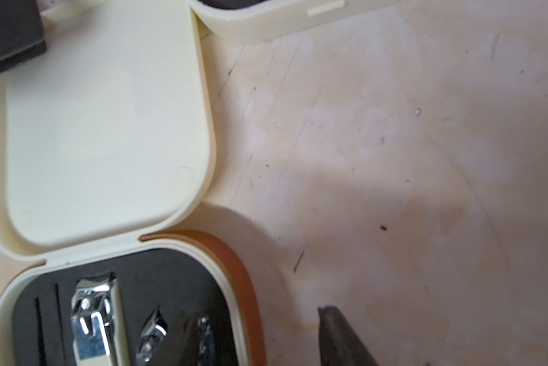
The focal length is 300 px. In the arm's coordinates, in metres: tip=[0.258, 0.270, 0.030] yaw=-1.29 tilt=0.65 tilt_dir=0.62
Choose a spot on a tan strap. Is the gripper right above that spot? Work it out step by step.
Tan strap: pixel (244, 286)
Where the gripper would land: (263, 321)
Error right in the picture ≈ -0.007 m
Error up in the picture ≈ 0.011 m
Picture right, in the arm's axes = (cos(yaw), sin(yaw)) = (cos(-1.29), sin(-1.29)) = (0.277, -0.961)
Picture up, in the arm's axes = (-sin(yaw), cos(yaw)) = (0.961, 0.277)
Move = error right * picture right + error up * picture up = -0.007 * (0.277, -0.961) + 0.011 * (0.961, 0.277) = (0.009, 0.010) m
New position = tip + move = (0.258, 0.270) + (0.009, 0.010) = (0.267, 0.280) m
Length of the move = sqrt(0.009^2 + 0.010^2) = 0.013 m
Lined up (within 0.02 m)? 0.013 < 0.02, so yes
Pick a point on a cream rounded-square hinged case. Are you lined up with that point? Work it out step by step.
Cream rounded-square hinged case: pixel (102, 110)
Where the gripper would land: (263, 321)
Error right in the picture ≈ -0.073 m
Error up in the picture ≈ 0.078 m
Picture right, in the arm's axes = (cos(yaw), sin(yaw)) = (cos(-1.29), sin(-1.29)) = (0.277, -0.961)
Picture up, in the arm's axes = (-sin(yaw), cos(yaw)) = (0.961, 0.277)
Move = error right * picture right + error up * picture up = -0.073 * (0.277, -0.961) + 0.078 * (0.961, 0.277) = (0.055, 0.092) m
New position = tip + move = (0.258, 0.270) + (0.055, 0.092) = (0.313, 0.362) m
Length of the move = sqrt(0.055^2 + 0.092^2) = 0.107 m
Lined up (within 0.02 m)? 0.107 >= 0.02, so no
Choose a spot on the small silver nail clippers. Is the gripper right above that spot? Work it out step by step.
Small silver nail clippers: pixel (93, 319)
Where the gripper would land: (263, 321)
Error right in the picture ≈ -0.065 m
Error up in the picture ≈ -0.002 m
Picture right, in the arm's axes = (cos(yaw), sin(yaw)) = (cos(-1.29), sin(-1.29)) = (0.277, -0.961)
Picture up, in the arm's axes = (-sin(yaw), cos(yaw)) = (0.961, 0.277)
Move = error right * picture right + error up * picture up = -0.065 * (0.277, -0.961) + (-0.002) * (0.961, 0.277) = (-0.020, 0.062) m
New position = tip + move = (0.258, 0.270) + (-0.020, 0.062) = (0.238, 0.332) m
Length of the move = sqrt((-0.020)^2 + 0.062^2) = 0.065 m
Lined up (within 0.02 m)? 0.065 >= 0.02, so no
